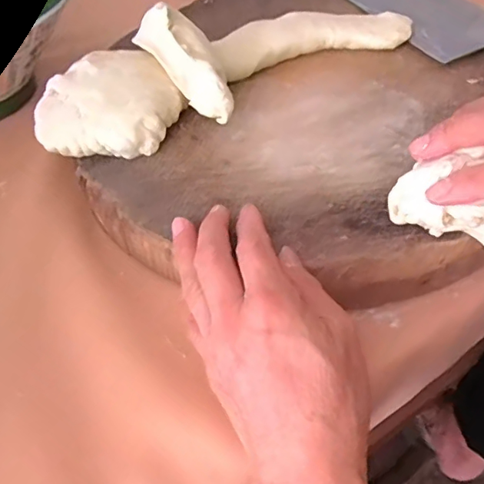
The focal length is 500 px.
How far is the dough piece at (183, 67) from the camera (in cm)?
35.2
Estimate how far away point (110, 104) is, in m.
0.339
